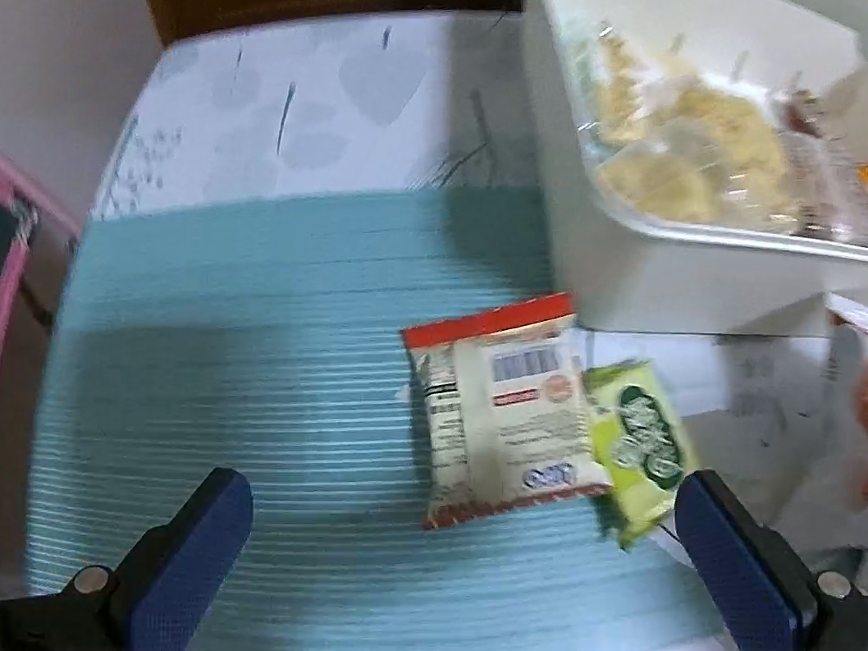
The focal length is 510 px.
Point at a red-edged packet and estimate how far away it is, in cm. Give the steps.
Position in the image: (503, 422)
Endpoints: (426, 426), (584, 393)
Span in the image = sqrt((584 - 426)^2 + (426 - 393)^2) = 161 px
Actual span ≈ 6.1 cm
Distance from the camera = focal length * actual span / span in the image = 510 * 6.1 / 161 = 19.3 cm
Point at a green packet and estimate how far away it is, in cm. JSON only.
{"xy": [642, 440], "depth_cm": 18.6}
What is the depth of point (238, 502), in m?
0.10
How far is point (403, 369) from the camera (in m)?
0.21
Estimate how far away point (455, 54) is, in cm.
31.9
